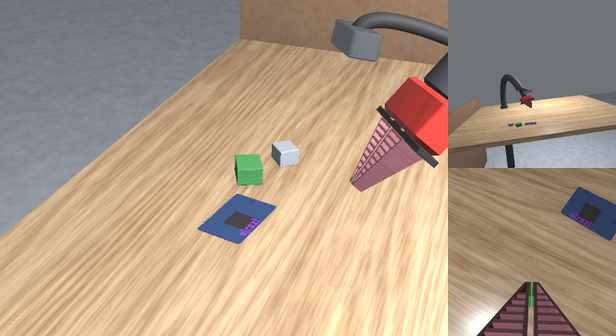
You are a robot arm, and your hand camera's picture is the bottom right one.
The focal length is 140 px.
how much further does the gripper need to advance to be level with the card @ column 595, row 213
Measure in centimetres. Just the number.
12.3

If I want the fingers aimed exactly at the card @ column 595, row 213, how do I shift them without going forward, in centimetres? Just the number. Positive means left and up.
-9.4, 3.3

